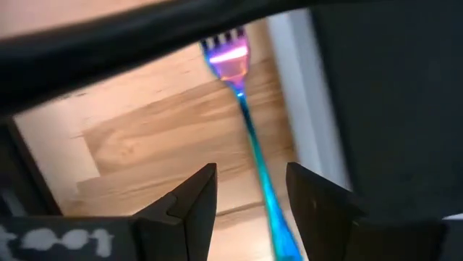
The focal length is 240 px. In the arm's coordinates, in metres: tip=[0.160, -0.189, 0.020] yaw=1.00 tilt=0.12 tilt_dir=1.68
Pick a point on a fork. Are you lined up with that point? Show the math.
Fork: at (226, 47)
Going straight down, the gripper lands at: (244, 147)
Offset right in the picture ≈ -0.011 m
Offset up in the picture ≈ 0.057 m
Picture right, in the arm's axes = (cos(yaw), sin(yaw)) = (cos(1.00), sin(1.00)) = (0.540, 0.841)
Picture up, in the arm's axes = (-sin(yaw), cos(yaw)) = (-0.841, 0.540)
Move = offset right × picture right + offset up × picture up = -0.011 × (0.540, 0.841) + 0.057 × (-0.841, 0.540) = (-0.054, 0.022) m
New position = tip + move = (0.160, -0.189) + (-0.054, 0.022) = (0.106, -0.167) m
Distance to move = √((-0.054)² + 0.022²) = 0.058 m
Lined up (within 0.02 m)? 0.058 ≥ 0.02, so no
